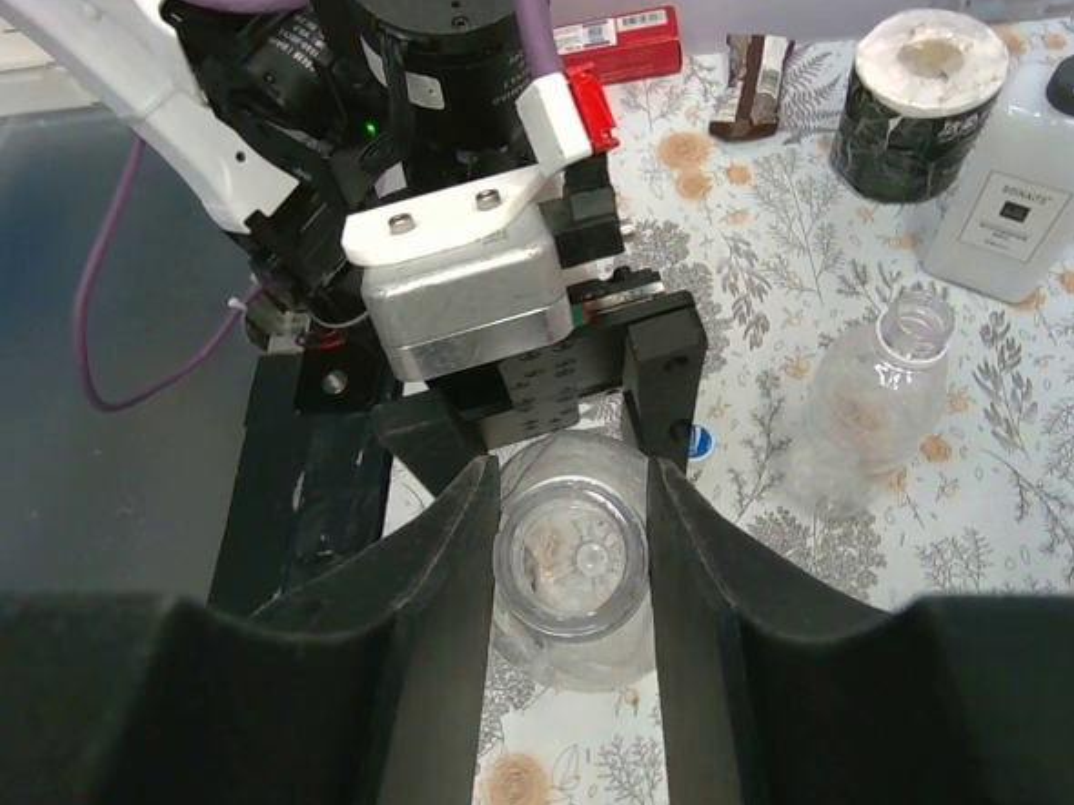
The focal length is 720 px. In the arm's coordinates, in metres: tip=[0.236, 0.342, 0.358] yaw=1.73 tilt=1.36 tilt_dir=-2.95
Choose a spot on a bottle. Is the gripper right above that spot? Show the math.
Bottle: at (1065, 130)
Going straight down, the gripper lands at: (576, 475)
Offset right in the image ≈ 0.242 m
Offset up in the image ≈ 0.251 m
Image right, in the arm's axes = (cos(yaw), sin(yaw)) = (cos(1.73), sin(1.73)) = (-0.159, 0.987)
Image up, in the arm's axes = (-sin(yaw), cos(yaw)) = (-0.987, -0.159)
Move = offset right × image right + offset up × image up = 0.242 × (-0.159, 0.987) + 0.251 × (-0.987, -0.159) = (-0.286, 0.199) m
Target = tip + move = (0.236, 0.342) + (-0.286, 0.199) = (-0.050, 0.541) m
Distance to move = √((-0.286)² + 0.199²) = 0.348 m
Lined up (within 0.02 m)? 0.348 ≥ 0.02, so no
